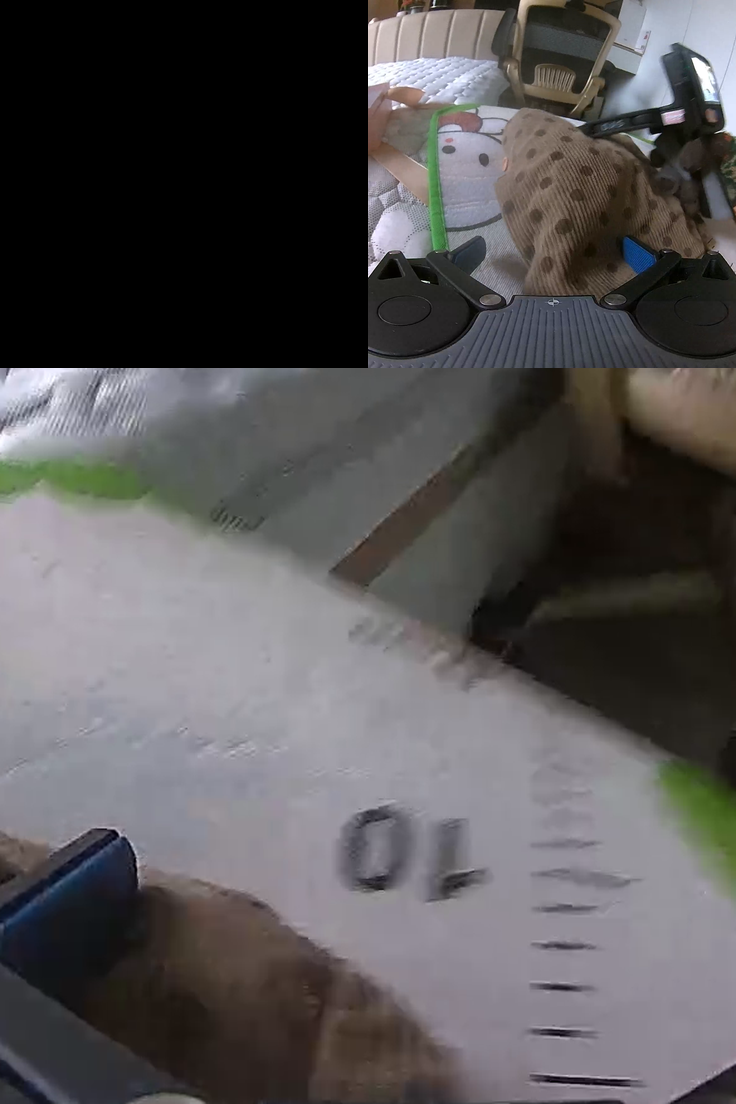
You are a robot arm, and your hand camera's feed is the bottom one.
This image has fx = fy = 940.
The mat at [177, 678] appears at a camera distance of twenty-three centimetres.
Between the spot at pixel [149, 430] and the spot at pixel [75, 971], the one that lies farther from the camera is the spot at pixel [149, 430].
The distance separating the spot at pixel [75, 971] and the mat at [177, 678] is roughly thirteen centimetres.
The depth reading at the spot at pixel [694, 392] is seventy-six centimetres.
